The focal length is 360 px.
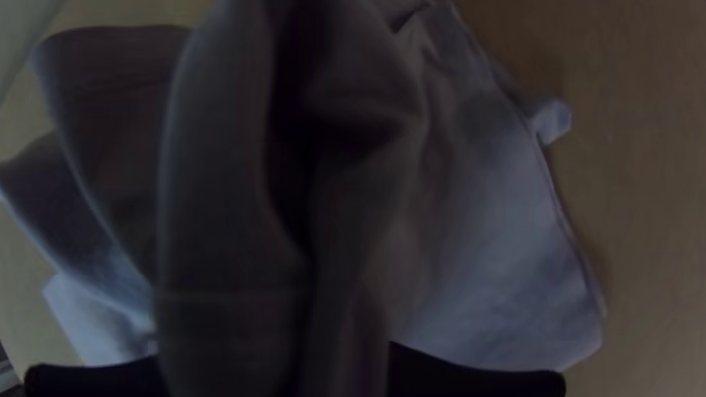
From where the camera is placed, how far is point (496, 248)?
0.163 metres

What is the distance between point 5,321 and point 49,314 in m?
0.148

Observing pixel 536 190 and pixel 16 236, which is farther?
pixel 16 236

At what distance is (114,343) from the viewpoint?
19.2cm

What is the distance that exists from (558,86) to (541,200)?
0.200 feet

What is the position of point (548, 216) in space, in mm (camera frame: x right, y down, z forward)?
(99, 7, 161)

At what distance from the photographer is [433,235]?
0.473 ft

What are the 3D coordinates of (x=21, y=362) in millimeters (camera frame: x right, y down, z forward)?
(-410, 203, 267)

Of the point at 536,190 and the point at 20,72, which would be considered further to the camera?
the point at 20,72

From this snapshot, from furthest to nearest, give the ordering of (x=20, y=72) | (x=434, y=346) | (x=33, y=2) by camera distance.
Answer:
(x=20, y=72) → (x=33, y=2) → (x=434, y=346)

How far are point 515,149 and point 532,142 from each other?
0.011m

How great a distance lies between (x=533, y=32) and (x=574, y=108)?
0.045 m

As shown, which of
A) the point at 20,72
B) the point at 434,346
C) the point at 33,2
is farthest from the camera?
the point at 20,72

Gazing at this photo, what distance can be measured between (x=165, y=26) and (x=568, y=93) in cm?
24.8

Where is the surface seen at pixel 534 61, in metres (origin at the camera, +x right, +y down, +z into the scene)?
(0.097, -0.072, 0.161)

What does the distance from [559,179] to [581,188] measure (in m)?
0.014

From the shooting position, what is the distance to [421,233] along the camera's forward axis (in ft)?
0.462

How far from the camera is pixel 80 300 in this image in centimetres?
20.0

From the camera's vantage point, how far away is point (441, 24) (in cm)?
16.1

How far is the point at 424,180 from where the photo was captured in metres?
0.145

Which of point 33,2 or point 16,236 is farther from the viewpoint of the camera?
point 16,236

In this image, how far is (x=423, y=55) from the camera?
0.494ft

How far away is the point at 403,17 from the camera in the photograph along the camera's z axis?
0.162 m
